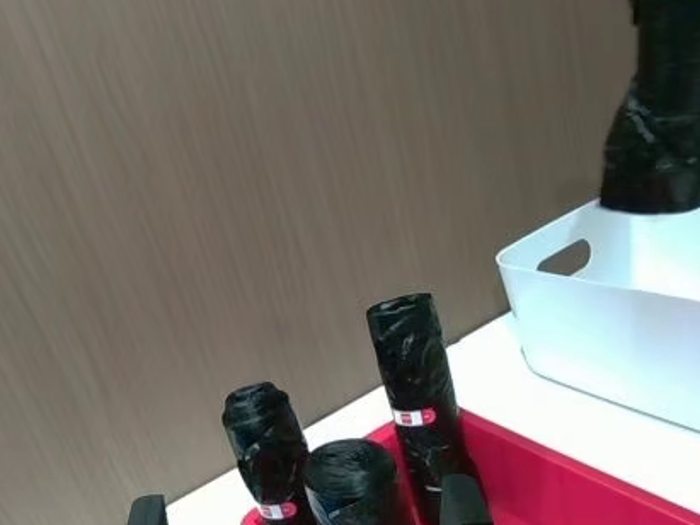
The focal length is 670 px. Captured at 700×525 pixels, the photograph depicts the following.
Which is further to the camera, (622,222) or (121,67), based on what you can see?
(622,222)

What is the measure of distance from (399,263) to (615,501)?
33.8 cm

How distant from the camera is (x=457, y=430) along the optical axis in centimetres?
46.1

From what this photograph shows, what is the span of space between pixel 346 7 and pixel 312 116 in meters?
0.10

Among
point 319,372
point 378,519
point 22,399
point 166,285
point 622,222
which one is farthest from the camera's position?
point 622,222

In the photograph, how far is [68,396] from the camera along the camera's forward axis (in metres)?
0.52

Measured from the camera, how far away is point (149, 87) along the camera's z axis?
52.2cm

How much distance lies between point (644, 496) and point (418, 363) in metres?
0.15

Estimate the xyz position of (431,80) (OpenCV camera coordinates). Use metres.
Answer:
(0.077, -0.174, 0.664)

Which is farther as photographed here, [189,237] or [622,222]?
[622,222]

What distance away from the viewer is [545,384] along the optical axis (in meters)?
0.62

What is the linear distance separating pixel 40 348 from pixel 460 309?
0.43 meters

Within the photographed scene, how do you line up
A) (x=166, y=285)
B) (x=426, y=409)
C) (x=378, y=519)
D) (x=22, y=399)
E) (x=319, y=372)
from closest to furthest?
(x=378, y=519) < (x=426, y=409) < (x=22, y=399) < (x=166, y=285) < (x=319, y=372)

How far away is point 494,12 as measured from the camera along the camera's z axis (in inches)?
27.26

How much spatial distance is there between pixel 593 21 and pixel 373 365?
1.458ft

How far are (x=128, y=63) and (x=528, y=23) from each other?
1.375 ft

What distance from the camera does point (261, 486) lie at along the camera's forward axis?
385 mm

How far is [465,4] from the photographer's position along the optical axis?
2.202 feet

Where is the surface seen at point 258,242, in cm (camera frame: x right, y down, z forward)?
(-8.2, -1.7, 59.1)

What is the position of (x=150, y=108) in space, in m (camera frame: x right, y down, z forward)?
(-0.159, -0.123, 0.525)

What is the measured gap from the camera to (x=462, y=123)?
692mm

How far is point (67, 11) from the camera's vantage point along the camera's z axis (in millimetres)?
483

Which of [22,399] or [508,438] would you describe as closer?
[508,438]
